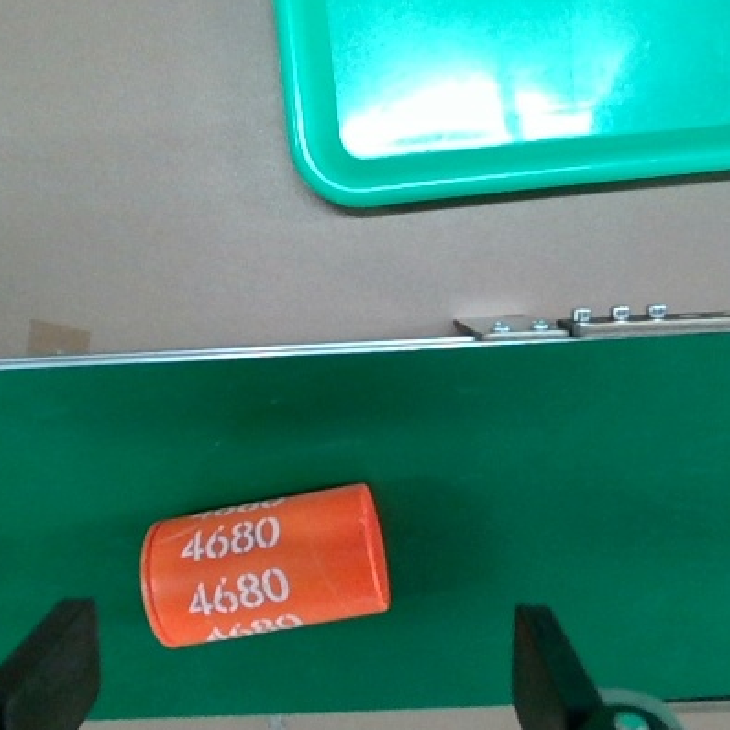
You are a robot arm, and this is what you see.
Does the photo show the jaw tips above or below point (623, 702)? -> above
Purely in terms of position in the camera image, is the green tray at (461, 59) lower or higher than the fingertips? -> higher
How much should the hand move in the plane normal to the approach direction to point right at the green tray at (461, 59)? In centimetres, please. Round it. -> 6 centimetres right, then 18 centimetres up
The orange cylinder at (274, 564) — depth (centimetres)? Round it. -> roughly 24 centimetres
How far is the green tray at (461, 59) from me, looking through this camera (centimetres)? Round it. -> roughly 31 centimetres
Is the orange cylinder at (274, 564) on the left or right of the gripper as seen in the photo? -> left
